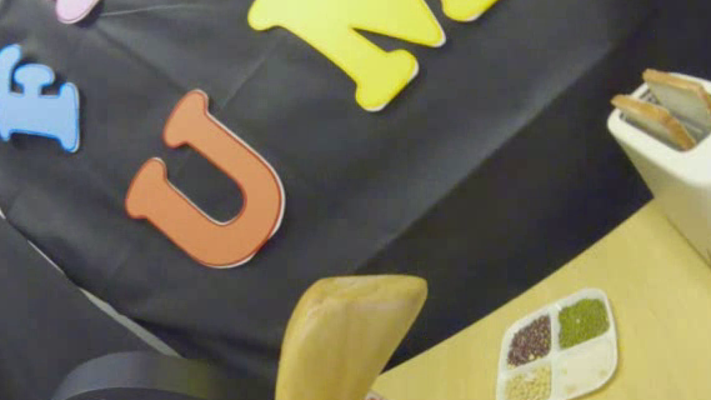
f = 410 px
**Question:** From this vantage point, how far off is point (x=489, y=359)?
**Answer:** 21.0 in.

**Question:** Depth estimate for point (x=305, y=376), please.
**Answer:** 3.4 in.

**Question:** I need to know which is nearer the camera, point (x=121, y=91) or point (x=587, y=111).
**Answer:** Point (x=587, y=111).

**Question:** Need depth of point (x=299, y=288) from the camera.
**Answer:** 27.4 in.

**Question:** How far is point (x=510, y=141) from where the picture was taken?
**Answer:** 22.1 in.

